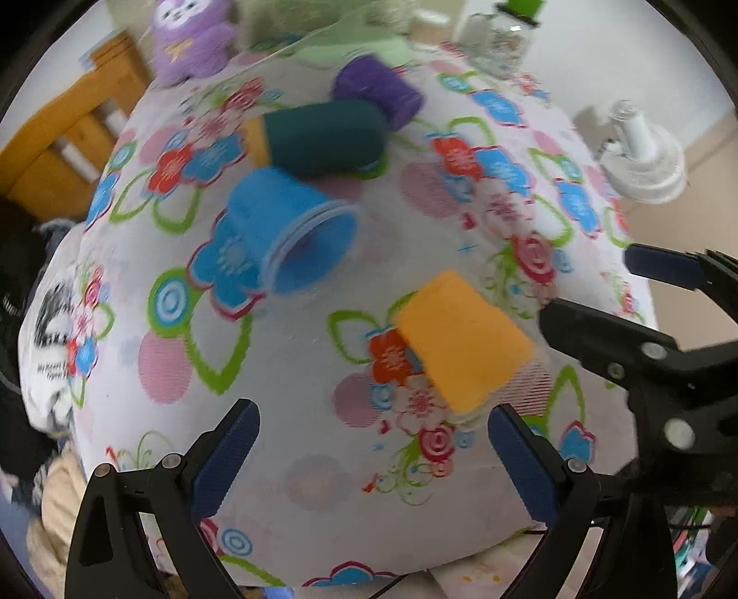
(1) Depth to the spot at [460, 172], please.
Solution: About 240 mm
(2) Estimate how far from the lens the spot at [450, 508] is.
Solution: About 181 mm
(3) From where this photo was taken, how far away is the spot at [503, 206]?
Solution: About 238 mm
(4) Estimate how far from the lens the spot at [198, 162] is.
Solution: About 215 mm
